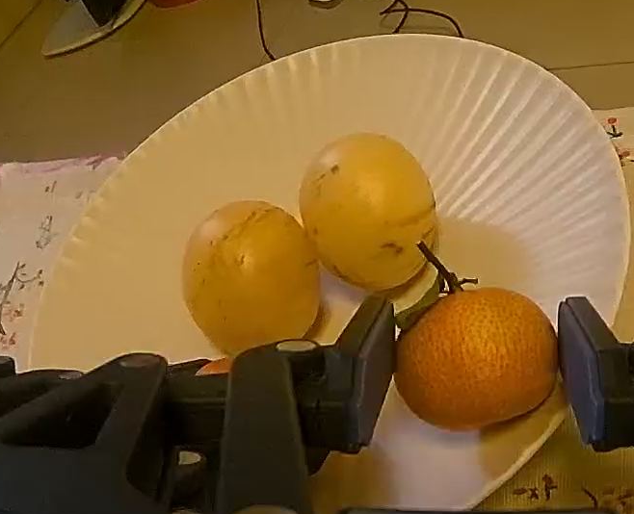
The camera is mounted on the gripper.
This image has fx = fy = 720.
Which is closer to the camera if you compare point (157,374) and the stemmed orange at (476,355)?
point (157,374)
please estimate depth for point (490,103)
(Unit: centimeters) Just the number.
24.0
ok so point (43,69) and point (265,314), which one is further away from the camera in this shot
point (43,69)
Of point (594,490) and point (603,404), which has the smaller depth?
point (603,404)
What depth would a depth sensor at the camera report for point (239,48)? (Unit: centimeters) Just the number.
107.6
